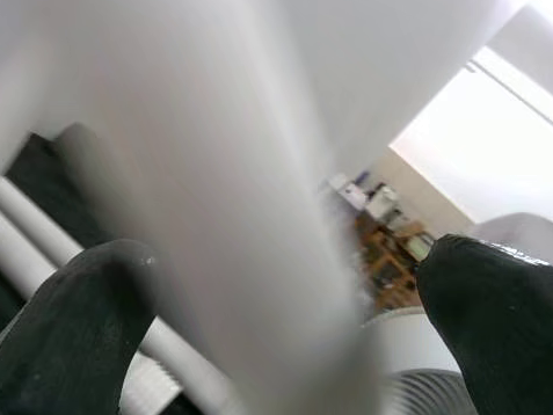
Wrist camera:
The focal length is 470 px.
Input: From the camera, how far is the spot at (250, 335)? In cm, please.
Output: 7.9
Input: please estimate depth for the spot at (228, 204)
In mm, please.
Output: 75
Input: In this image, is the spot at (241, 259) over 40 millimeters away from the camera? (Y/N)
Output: Y
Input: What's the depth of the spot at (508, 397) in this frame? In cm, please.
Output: 7.0
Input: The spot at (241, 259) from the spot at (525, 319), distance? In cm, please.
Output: 4.3
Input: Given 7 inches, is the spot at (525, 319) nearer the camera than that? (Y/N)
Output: Y
